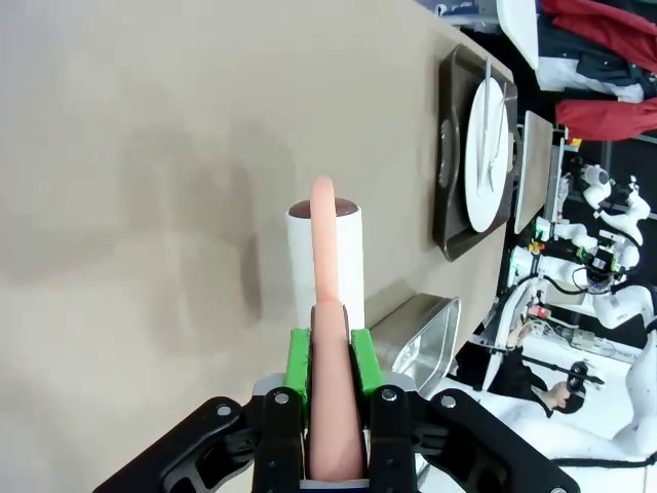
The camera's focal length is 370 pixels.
* **distance from camera to the handle at column 331, row 412:** 112 mm
* **line length the roll at column 323, row 252 to the point at column 260, row 433:** 86 mm
* **the handle at column 331, row 412 → the point at column 299, row 233 length:** 101 mm
* **the point at column 197, row 166-the roll at column 323, row 252 closer to camera:** the roll at column 323, row 252
* **depth reading for the point at column 252, row 427:** 102 mm
* **the point at column 299, row 233 depth from viewpoint:** 192 mm
* **3D distance between the point at column 252, row 427 and the point at column 216, row 216:** 140 mm
* **which farther the point at column 142, row 162 vs the point at column 601, row 416:** the point at column 601, row 416
